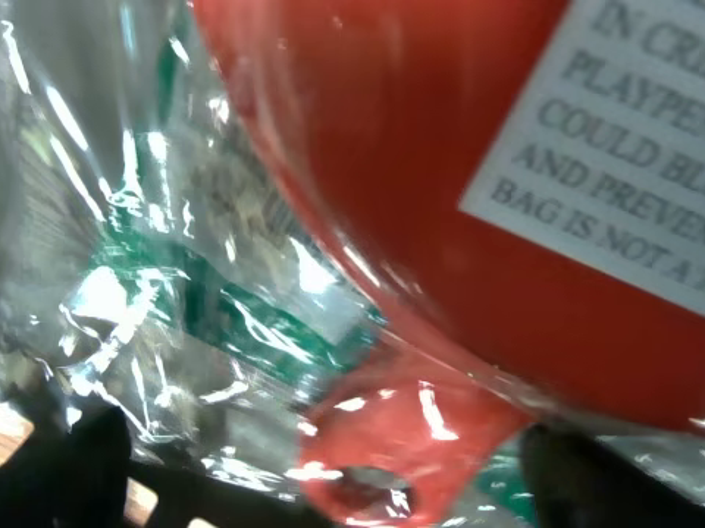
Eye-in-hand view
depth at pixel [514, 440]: 10 cm
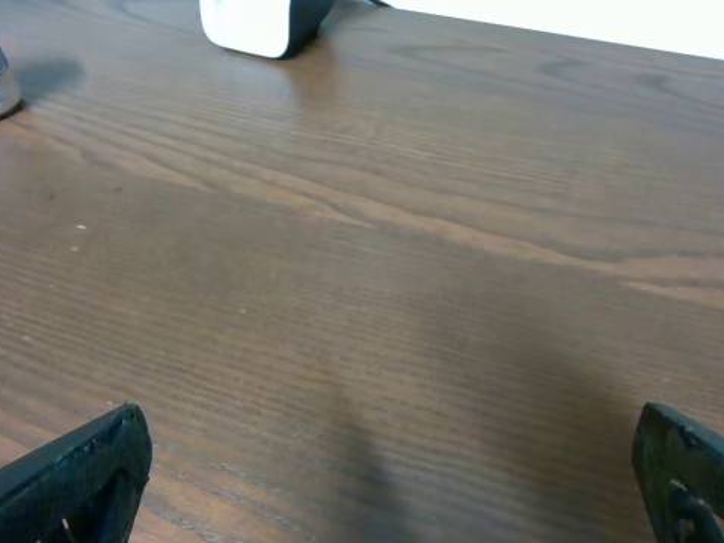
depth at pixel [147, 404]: 21 cm
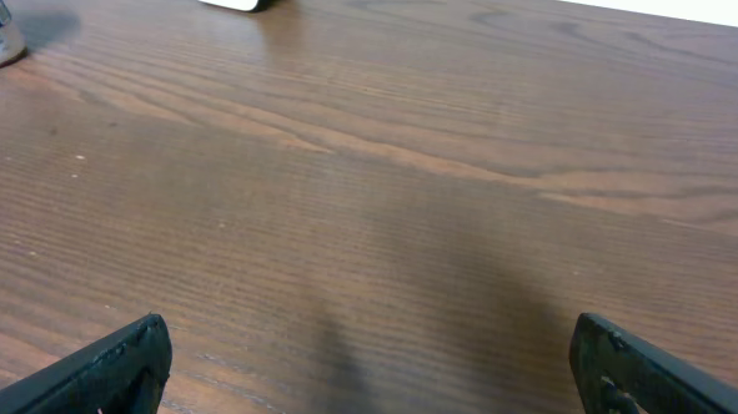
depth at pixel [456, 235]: 24 cm
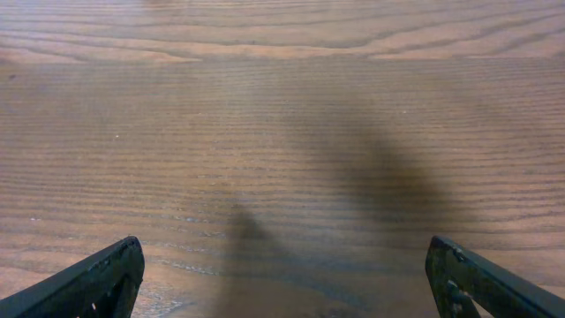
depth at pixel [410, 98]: 21 cm
